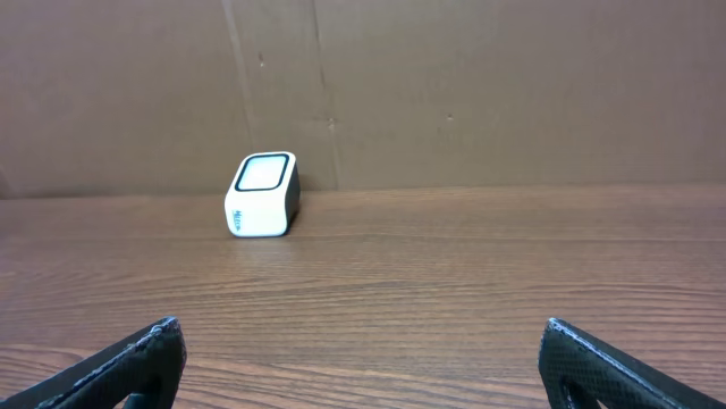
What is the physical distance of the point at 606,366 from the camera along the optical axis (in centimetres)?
6.9

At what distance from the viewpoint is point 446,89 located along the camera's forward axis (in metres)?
0.560

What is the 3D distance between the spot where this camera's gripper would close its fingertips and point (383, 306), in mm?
291

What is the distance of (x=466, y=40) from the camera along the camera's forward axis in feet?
1.727

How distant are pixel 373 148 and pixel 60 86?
0.605 m

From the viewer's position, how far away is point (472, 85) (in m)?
0.551

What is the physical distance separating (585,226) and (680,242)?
9.4cm

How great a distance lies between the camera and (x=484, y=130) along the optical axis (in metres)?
0.575

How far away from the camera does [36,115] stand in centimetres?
72.4

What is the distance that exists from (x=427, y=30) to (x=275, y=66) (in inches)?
9.62

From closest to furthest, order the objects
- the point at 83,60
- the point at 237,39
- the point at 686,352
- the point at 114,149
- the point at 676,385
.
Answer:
the point at 676,385 < the point at 686,352 < the point at 237,39 < the point at 83,60 < the point at 114,149

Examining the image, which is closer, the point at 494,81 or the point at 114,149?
the point at 494,81

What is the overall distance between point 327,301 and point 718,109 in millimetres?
590

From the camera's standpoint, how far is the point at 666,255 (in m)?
0.401

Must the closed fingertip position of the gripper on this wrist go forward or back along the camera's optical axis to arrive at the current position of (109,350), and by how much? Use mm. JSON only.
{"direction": "back", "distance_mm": 21}

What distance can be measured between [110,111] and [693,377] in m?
0.884

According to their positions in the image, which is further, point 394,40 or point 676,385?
point 394,40

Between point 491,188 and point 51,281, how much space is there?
0.649 m

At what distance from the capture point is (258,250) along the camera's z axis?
1.641ft

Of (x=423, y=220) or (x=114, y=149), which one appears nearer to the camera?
(x=423, y=220)

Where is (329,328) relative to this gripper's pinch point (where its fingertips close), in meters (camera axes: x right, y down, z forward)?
(-0.029, 0.087, 0.260)

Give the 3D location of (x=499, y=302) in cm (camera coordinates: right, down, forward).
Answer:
(13.8, 9.9, 36.2)

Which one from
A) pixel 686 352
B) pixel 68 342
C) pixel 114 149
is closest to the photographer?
pixel 686 352

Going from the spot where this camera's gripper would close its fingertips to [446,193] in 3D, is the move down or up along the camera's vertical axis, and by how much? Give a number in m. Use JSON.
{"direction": "up", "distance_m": 0.050}

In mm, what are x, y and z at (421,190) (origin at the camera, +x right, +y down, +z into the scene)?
(105, -21, 624)

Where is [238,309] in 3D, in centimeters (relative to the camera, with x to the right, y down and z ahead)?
(-12.9, 11.4, 39.3)

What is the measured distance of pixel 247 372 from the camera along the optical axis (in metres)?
0.317
